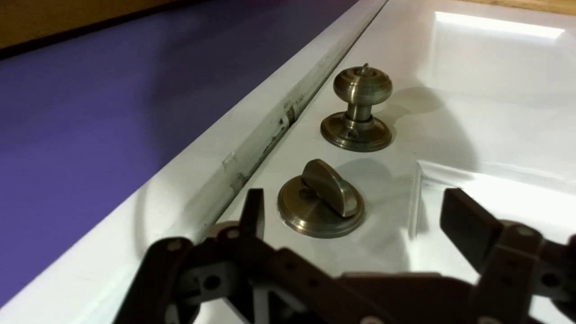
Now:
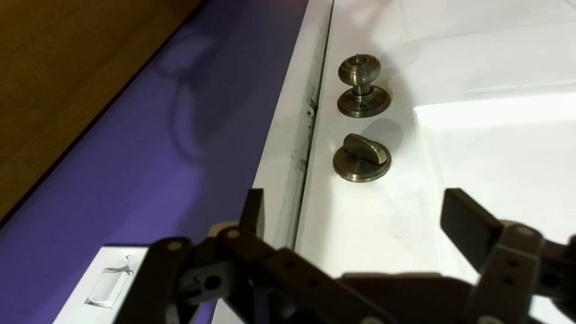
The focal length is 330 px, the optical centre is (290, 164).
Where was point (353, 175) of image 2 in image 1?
[301, 222]
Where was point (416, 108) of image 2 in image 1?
[421, 161]
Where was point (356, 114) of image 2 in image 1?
[341, 143]
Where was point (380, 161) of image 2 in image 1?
[345, 213]
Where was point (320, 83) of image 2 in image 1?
[312, 96]
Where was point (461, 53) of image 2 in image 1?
[497, 118]
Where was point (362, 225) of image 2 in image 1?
hidden
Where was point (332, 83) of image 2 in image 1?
[326, 101]
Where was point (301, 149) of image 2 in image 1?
[246, 159]
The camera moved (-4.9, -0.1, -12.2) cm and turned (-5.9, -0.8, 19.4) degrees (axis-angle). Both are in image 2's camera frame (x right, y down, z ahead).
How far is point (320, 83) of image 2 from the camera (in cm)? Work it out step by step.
Match in image 1: (312, 96)
Lens distortion: small
With the camera's turn undone = (312, 96) rotated by (5.9, 0.8, -19.4) degrees = (287, 56)
Parallax in x = 287 - 320 = -33 px
Pixels from centre = 287 - 290 = -3 px
Depth = (focal length × move right - pixels from centre × move ahead) / parallax = (330 × (-4.9) - (-3) × (-12.2)) / (-33) = (-1617 - 36.6) / (-33) = -1653.6 / (-33) = 50.1 cm
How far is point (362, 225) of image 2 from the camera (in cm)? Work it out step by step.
Match in image 1: hidden, so can't triangulate
Depth by eye ≈ 30.2 cm
